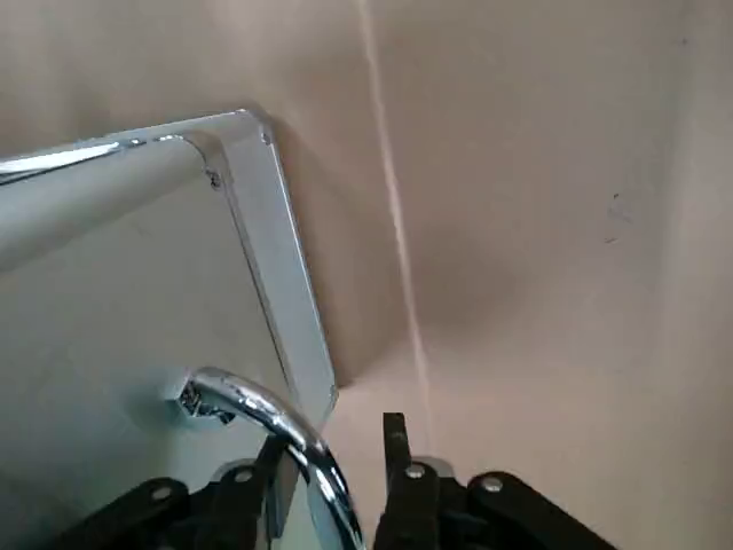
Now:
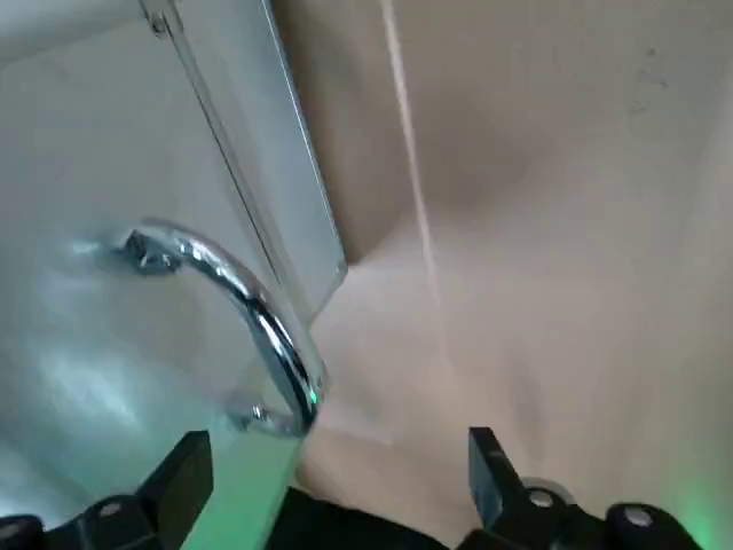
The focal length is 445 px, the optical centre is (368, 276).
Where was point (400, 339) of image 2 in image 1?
hidden
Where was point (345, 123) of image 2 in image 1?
[343, 255]
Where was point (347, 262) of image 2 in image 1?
[338, 387]
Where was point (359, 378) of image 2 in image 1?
hidden
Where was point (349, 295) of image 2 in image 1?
[338, 419]
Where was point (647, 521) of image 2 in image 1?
on the gripper
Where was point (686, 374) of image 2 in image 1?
[677, 474]
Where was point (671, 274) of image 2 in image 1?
[651, 379]
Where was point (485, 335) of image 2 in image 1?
[480, 450]
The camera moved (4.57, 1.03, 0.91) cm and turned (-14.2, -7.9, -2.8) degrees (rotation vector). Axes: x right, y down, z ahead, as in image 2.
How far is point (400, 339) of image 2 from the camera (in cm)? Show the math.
Match in image 1: hidden, so can't triangulate
Depth by eye ≈ 44.5 cm
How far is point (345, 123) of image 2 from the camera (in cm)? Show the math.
Match in image 1: (343, 255)
Lens distortion: small
Without the rotation = (343, 255) rotated by (14.2, 7.9, 2.8) degrees = (409, 141)
Disparity in x = 409 - 345 = 64 px
Pixels from centre = 409 - 368 = 41 px
Depth = (focal length * move right - pixels from centre * move ahead) / disparity = (445 * 4.57 - 41 * 0.91) / 64 = (2033.65 - 37.31) / 64 = 1996.34 / 64 = 31.2 cm
